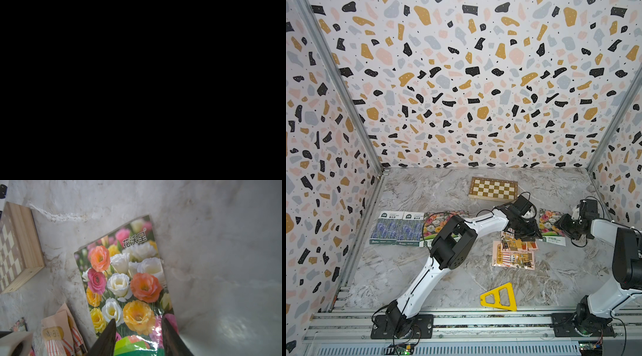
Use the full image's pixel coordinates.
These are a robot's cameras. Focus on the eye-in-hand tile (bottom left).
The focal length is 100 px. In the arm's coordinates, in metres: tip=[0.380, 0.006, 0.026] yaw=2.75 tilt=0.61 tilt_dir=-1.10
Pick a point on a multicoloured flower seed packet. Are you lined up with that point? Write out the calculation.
Multicoloured flower seed packet: at (122, 279)
Going straight down, the gripper lands at: (143, 318)
Error right in the picture ≈ -0.027 m
Error up in the picture ≈ 0.036 m
Picture right, in the arm's axes = (cos(yaw), sin(yaw)) = (cos(2.75), sin(2.75)) = (-0.924, 0.382)
Picture up, in the arm's axes = (-sin(yaw), cos(yaw)) = (-0.382, -0.924)
Move = error right * picture right + error up * picture up = -0.027 * (-0.924, 0.382) + 0.036 * (-0.382, -0.924) = (0.011, -0.044) m
Target = tip + move = (0.380, 0.006) + (0.011, -0.044) = (0.391, -0.038) m
Length of the move = sqrt(0.011^2 + (-0.044)^2) = 0.045 m
Lined up (within 0.02 m)? 0.045 >= 0.02, so no
